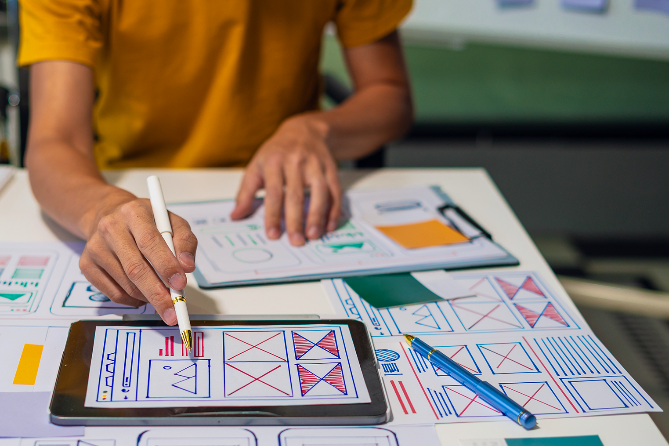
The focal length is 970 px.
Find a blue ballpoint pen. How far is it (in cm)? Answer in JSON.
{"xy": [474, 383], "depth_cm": 71.0}
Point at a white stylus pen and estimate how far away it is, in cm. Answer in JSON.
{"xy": [166, 237], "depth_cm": 77.9}
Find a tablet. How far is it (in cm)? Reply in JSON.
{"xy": [213, 414], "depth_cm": 66.5}
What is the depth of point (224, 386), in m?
0.695
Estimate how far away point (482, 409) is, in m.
0.695
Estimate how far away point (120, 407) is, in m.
0.671
